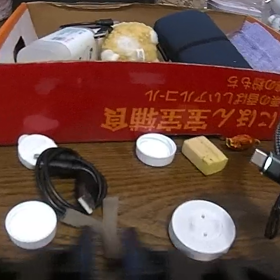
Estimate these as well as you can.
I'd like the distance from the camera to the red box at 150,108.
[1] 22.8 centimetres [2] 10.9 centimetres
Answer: 1
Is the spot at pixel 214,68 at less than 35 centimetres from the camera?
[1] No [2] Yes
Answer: 2
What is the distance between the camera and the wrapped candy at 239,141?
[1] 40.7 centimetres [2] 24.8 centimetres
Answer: 2
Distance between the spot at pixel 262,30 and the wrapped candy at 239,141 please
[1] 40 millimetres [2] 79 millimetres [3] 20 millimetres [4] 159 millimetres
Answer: 4
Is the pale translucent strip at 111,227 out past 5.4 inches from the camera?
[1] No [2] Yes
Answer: 2
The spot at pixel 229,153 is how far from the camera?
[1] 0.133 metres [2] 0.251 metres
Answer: 2
